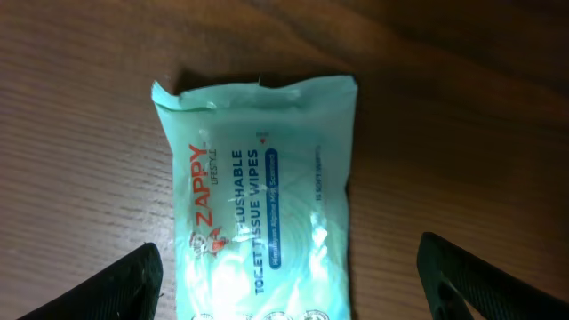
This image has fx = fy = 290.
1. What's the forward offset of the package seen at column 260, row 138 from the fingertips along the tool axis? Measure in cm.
approx. 2.5 cm
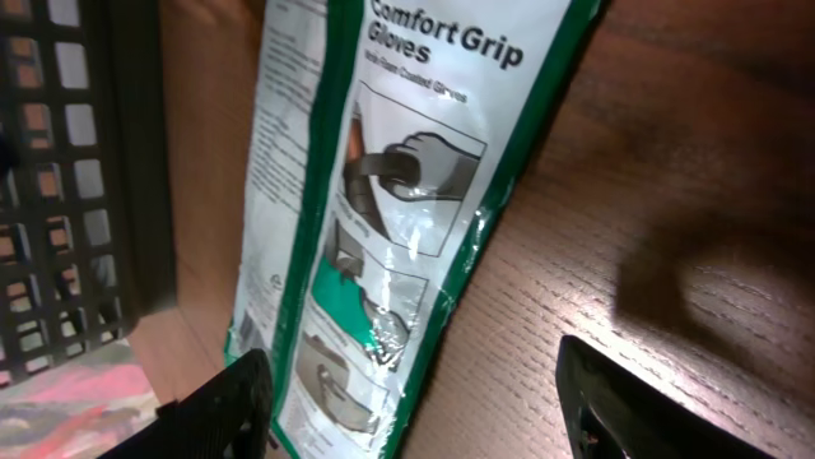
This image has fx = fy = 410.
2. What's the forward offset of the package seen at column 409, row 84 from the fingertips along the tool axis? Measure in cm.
approx. 5.1 cm
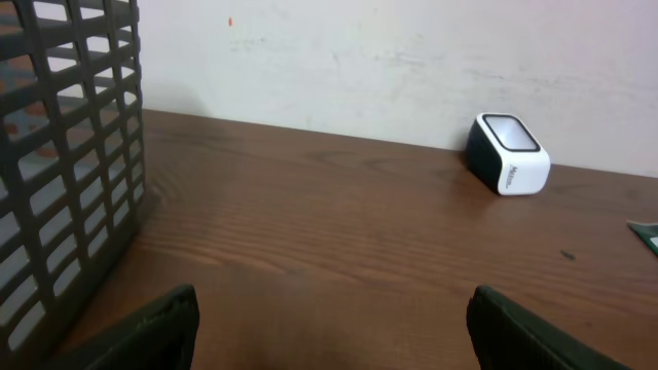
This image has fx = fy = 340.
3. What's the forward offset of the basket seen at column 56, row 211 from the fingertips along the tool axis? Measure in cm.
approx. 10.2 cm
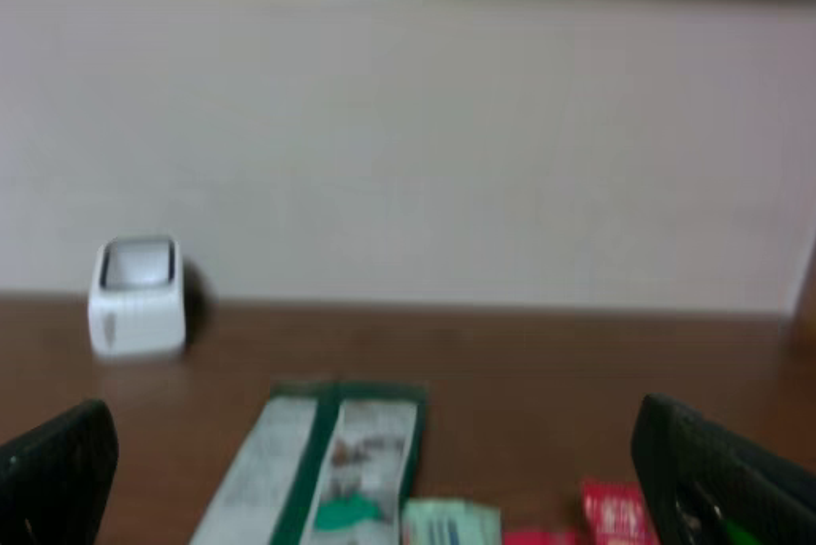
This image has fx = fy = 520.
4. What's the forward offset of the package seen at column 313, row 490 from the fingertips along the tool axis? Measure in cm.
approx. 17.1 cm
